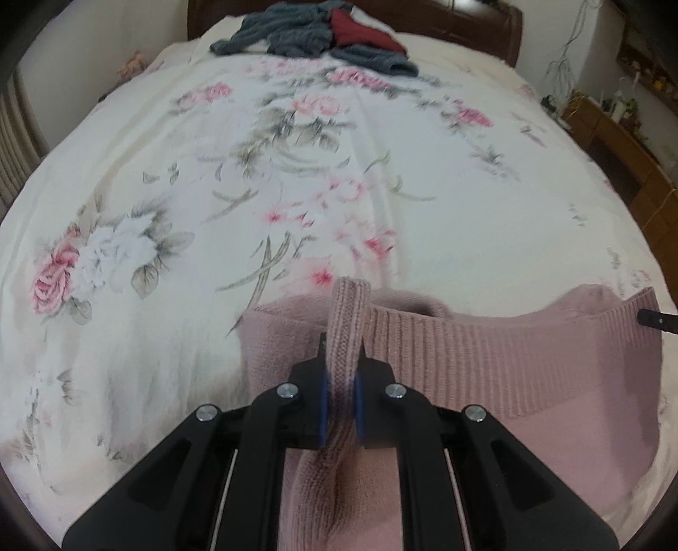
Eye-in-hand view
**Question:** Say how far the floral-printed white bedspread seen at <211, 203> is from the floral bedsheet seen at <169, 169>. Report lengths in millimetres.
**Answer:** around 104 mm

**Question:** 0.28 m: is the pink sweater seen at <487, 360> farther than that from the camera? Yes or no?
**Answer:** no

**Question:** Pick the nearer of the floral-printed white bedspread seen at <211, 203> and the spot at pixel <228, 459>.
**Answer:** the spot at pixel <228, 459>

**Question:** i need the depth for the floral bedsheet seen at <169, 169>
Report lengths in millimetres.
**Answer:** around 247 mm

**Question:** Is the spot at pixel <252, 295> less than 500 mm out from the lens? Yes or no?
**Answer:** yes

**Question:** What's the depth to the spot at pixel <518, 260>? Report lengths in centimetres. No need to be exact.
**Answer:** around 23 cm

